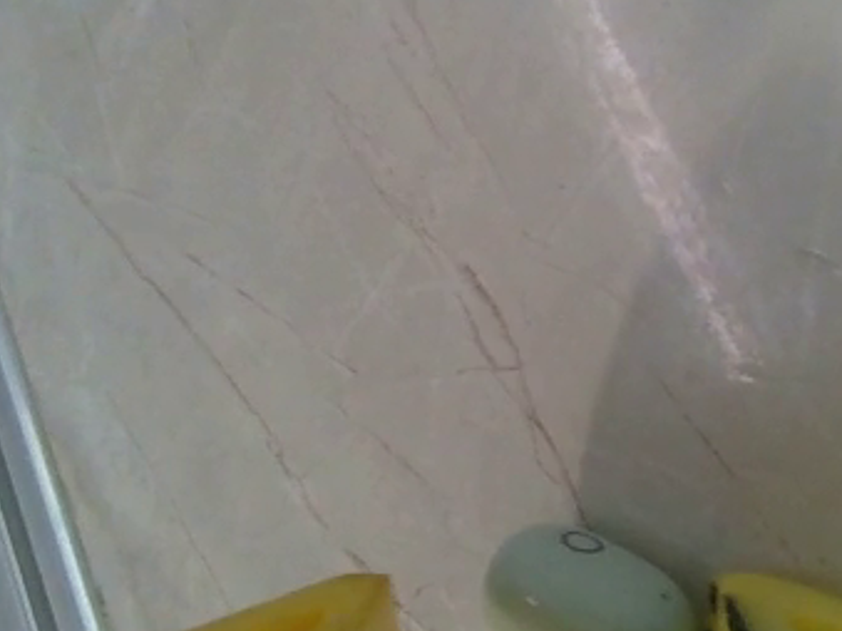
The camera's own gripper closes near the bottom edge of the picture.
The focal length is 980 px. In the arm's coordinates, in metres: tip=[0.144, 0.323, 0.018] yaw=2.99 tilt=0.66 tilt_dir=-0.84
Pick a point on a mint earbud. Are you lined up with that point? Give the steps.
Mint earbud: pixel (594, 617)
Going straight down, the gripper lands at: (553, 627)
Gap right in the image ≈ 0.004 m
Gap up in the image ≈ 0.002 m
Image right, in the arm's axes = (cos(yaw), sin(yaw)) = (cos(2.99), sin(2.99)) = (-0.989, 0.151)
Image up, in the arm's axes = (-sin(yaw), cos(yaw)) = (-0.151, -0.989)
Move = gap right × image right + gap up × image up = 0.004 × (-0.989, 0.151) + 0.002 × (-0.151, -0.989) = (-0.004, -0.001) m
New position = tip + move = (0.144, 0.323) + (-0.004, -0.001) = (0.140, 0.322) m
Length of the move = √((-0.004)² + (-0.001)²) = 0.004 m
Lined up (within 0.02 m)? 0.004 < 0.02, so yes
